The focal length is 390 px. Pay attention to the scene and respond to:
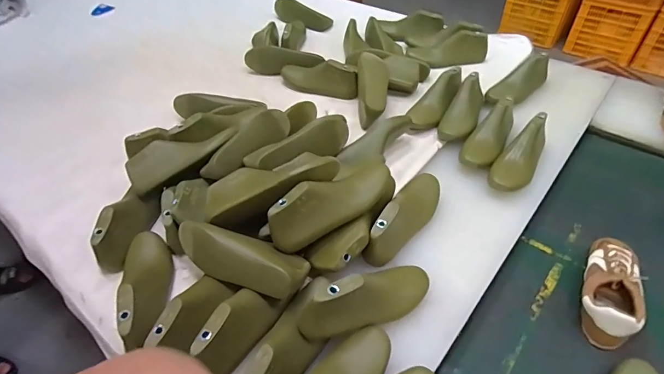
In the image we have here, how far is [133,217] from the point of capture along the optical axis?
0.725m

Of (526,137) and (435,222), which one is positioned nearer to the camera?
(435,222)

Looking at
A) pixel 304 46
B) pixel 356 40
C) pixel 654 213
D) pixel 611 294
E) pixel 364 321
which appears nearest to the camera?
pixel 364 321

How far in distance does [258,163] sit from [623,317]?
2.096 feet

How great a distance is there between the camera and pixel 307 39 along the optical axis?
135.3cm

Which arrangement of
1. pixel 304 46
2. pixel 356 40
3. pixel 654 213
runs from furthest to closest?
pixel 304 46 → pixel 356 40 → pixel 654 213

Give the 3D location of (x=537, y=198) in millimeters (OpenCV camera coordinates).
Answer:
(427, 25, 813)

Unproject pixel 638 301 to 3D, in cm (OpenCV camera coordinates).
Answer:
(48.9, 18.4, 61.7)

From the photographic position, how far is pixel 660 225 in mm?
792

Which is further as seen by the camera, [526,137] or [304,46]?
[304,46]

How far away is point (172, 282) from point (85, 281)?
0.160m

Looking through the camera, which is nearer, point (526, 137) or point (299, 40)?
point (526, 137)

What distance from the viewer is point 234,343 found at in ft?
1.796

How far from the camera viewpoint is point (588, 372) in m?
0.590

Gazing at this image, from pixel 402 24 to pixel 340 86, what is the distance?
1.249 feet

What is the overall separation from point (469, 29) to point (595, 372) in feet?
3.219

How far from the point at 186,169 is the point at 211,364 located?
15.64 inches

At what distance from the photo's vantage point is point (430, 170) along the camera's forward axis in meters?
0.847

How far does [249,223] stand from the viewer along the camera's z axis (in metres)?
0.649

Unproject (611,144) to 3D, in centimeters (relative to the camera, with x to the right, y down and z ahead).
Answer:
(69.9, -10.6, 98.5)

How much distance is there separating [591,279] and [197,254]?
666 millimetres

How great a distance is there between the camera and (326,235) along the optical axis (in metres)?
0.667

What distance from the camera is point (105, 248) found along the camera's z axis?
0.679 metres
